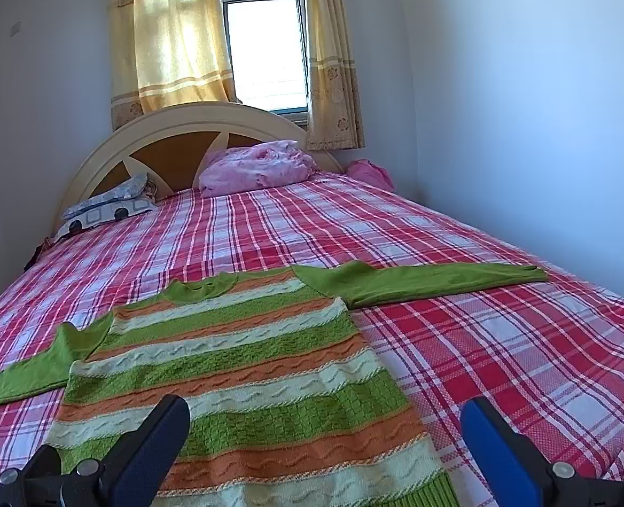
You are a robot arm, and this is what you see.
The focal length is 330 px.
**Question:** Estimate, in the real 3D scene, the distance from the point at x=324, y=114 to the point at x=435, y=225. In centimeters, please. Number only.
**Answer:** 140

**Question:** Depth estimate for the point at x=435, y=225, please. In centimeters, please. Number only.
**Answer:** 83

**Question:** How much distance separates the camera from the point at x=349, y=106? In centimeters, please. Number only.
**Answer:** 197

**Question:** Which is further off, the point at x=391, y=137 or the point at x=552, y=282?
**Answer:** point at x=391, y=137

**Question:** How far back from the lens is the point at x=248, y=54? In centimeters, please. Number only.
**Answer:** 183

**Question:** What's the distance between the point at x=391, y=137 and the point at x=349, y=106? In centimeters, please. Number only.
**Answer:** 38

